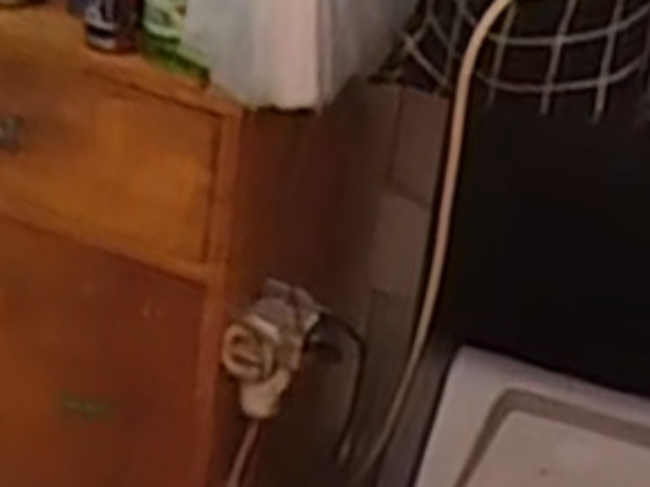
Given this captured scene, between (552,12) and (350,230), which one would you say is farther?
(350,230)

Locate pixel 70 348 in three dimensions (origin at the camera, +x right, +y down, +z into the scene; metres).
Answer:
(-0.243, 0.100, 1.412)

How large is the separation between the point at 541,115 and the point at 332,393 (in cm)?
35.7

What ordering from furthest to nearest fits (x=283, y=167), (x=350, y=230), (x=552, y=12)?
(x=350, y=230) > (x=283, y=167) > (x=552, y=12)

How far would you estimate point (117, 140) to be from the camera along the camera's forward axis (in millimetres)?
1242

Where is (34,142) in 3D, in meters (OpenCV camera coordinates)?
(-0.254, -0.088, 1.285)

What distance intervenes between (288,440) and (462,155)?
35.1cm

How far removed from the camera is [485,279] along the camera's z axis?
1.254 m

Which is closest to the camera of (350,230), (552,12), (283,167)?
(552,12)

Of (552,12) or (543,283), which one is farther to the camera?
(543,283)

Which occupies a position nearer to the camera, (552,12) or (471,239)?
(552,12)

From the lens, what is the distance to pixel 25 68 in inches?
49.69

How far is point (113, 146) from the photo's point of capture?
124.8 cm

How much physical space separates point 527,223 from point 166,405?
0.391 metres

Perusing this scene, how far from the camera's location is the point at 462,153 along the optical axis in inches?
45.99

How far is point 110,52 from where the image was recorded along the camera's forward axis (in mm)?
1223

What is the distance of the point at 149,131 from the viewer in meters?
1.221

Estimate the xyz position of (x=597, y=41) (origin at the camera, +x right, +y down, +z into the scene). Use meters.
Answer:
(0.207, -0.153, 1.115)

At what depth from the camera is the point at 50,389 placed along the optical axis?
57.45 inches

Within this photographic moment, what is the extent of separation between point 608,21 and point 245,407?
0.487 meters

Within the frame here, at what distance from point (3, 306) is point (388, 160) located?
15.77 inches

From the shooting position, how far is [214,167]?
1.199 m

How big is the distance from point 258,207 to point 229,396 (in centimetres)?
20.4
